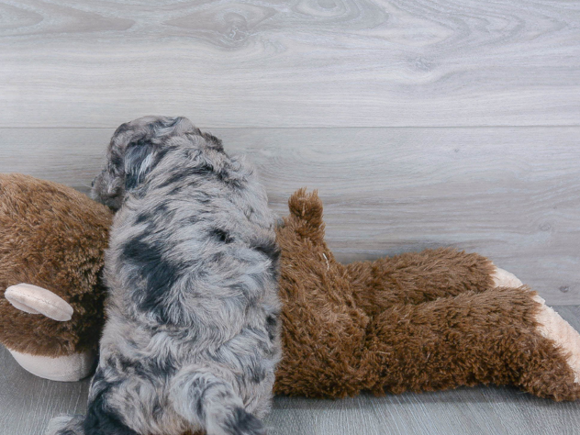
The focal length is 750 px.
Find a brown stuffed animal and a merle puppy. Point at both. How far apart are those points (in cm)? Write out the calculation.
Brown stuffed animal: at (321, 298), depth ≈ 66.3 cm
Merle puppy: at (180, 295), depth ≈ 57.4 cm
Offset in the image plane ≈ 12.3 cm
Depth offset = 66.3 − 57.4 = 8.9 cm
Straight-line distance = √(offset in the image plane² + depth offset²) = √(12.3² + 8.9²) = 15.2 cm
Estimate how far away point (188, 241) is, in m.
0.58
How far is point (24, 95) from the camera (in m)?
0.74
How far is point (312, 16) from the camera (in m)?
0.72
